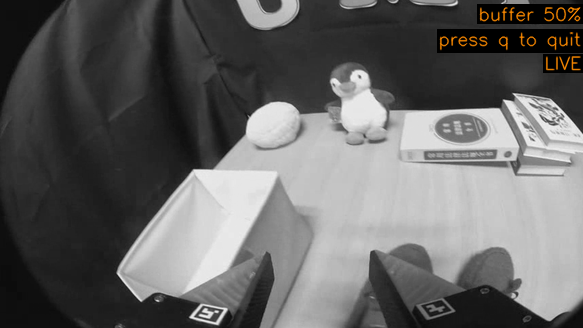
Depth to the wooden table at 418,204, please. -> Approx. 34.2cm.
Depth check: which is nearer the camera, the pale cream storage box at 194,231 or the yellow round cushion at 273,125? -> The pale cream storage box.
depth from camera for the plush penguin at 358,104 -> Approx. 50.4cm.
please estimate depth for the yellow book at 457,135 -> Approx. 36.6cm.
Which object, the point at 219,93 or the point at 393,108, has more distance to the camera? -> The point at 219,93.
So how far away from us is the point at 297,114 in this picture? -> Approx. 64.4cm.
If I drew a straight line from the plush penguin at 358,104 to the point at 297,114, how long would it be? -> Approx. 20.2cm.
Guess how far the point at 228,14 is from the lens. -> Approx. 71.1cm.
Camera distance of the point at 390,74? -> Approx. 61.0cm.
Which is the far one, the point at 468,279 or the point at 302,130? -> The point at 302,130.
